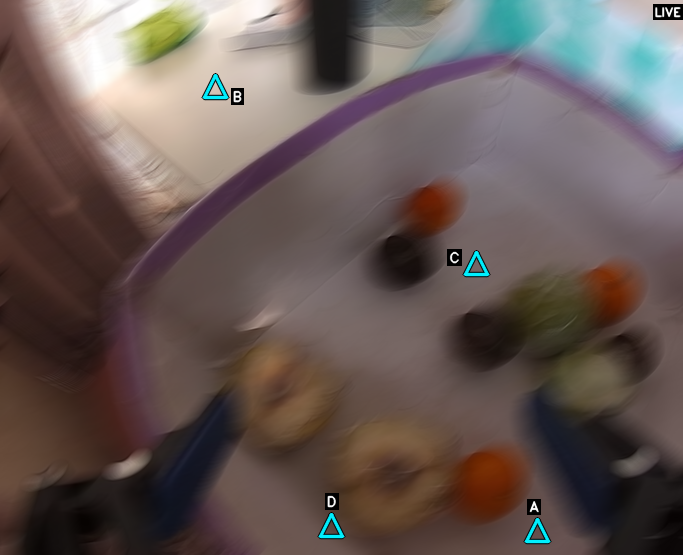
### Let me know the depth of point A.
149 mm.

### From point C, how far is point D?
204 mm.

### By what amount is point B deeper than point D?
251 mm.

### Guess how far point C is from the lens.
250 mm.

